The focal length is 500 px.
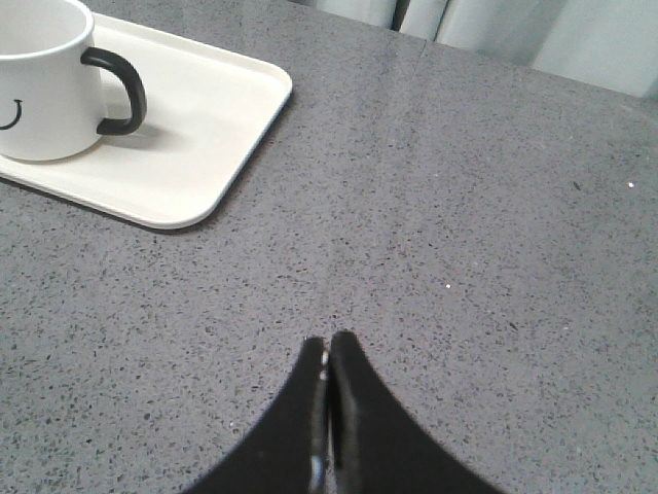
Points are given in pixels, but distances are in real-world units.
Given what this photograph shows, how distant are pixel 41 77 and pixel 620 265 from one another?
1.376 feet

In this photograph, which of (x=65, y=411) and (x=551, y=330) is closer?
(x=65, y=411)

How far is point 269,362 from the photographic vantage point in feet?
0.95

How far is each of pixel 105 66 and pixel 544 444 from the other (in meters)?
0.35

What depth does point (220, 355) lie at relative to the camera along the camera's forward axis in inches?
11.41

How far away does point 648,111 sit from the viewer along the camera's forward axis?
53.3 cm

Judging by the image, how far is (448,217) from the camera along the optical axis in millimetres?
389

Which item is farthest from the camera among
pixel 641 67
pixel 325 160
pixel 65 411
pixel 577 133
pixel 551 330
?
pixel 641 67

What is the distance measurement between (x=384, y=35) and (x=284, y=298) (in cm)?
37.3

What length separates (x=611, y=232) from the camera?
402 millimetres

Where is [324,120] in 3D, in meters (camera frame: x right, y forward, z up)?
(-0.001, 0.451, 0.102)

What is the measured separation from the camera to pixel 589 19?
53.3 centimetres

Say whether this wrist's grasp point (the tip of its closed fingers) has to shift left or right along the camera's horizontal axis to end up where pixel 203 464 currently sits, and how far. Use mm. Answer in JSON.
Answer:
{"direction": "left", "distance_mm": 63}

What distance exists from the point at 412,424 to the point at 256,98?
0.42 meters

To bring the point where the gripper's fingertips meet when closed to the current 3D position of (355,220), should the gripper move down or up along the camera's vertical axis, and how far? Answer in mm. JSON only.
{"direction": "up", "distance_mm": 43}

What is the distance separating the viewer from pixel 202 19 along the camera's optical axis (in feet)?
1.78

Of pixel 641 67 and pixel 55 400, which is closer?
pixel 55 400

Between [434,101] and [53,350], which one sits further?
[434,101]

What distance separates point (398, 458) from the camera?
0.07 meters

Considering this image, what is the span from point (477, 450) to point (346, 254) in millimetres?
144

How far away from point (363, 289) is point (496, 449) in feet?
0.39

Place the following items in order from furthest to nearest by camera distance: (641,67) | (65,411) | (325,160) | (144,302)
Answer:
1. (641,67)
2. (325,160)
3. (144,302)
4. (65,411)

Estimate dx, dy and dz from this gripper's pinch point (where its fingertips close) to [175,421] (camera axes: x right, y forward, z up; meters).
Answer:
(-0.081, 0.146, -0.064)

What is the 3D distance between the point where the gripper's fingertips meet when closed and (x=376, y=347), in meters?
0.20

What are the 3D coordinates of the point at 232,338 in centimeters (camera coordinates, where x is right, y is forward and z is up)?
(-5.5, 29.8, -6.1)

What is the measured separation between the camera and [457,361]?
1.008 feet

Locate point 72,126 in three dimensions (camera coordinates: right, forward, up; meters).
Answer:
(-0.178, 0.358, 0.076)
